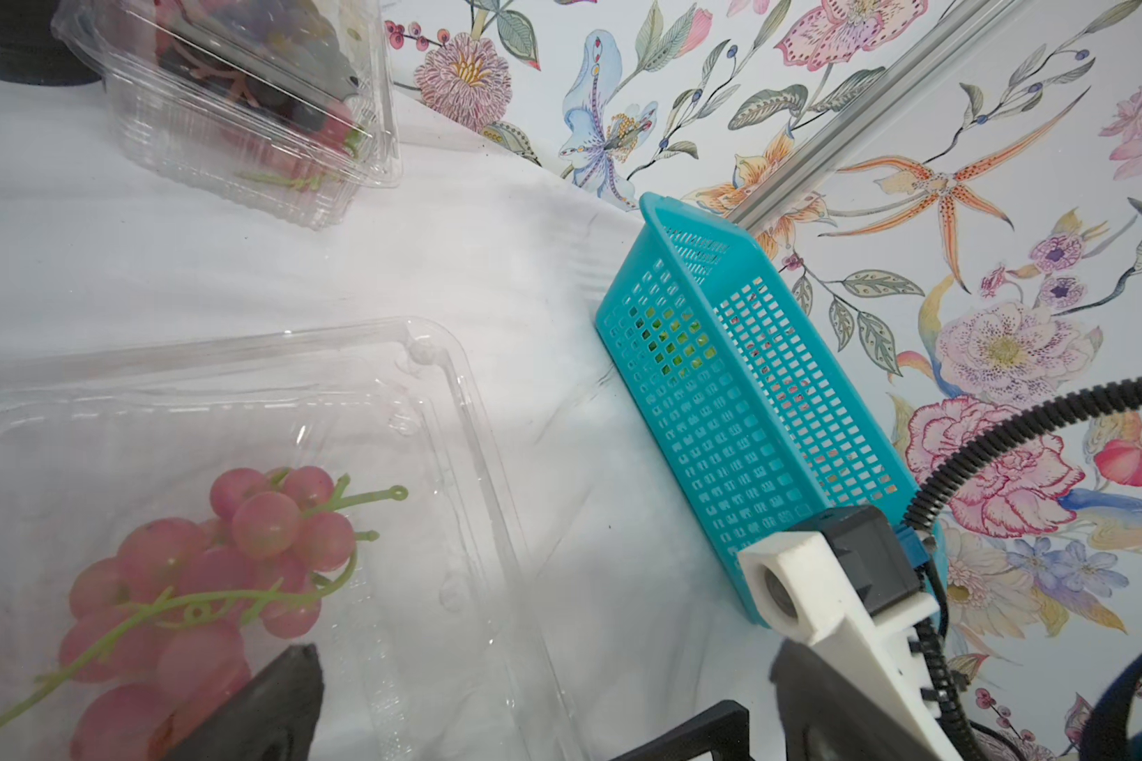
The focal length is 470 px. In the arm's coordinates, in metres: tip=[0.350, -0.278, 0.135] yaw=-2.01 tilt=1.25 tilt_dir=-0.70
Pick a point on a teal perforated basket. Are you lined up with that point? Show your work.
Teal perforated basket: pixel (772, 440)
Where the gripper would land if lowered straight down: (340, 737)
Gap right in the image ≈ 0.204 m
Gap up in the image ≈ 0.160 m
Image right, in the arm's axes = (cos(yaw), sin(yaw)) = (cos(-2.01), sin(-2.01)) = (-0.425, -0.905)
Image up, in the arm's axes = (-sin(yaw), cos(yaw)) = (0.905, -0.425)
Move = gap right * image right + gap up * image up = 0.204 * (-0.425, -0.905) + 0.160 * (0.905, -0.425) = (0.058, -0.253) m
New position = tip + move = (0.350, -0.278) + (0.058, -0.253) = (0.408, -0.531) m
Length of the move = sqrt(0.058^2 + (-0.253)^2) = 0.260 m
Lined up (within 0.02 m)? 0.260 >= 0.02, so no
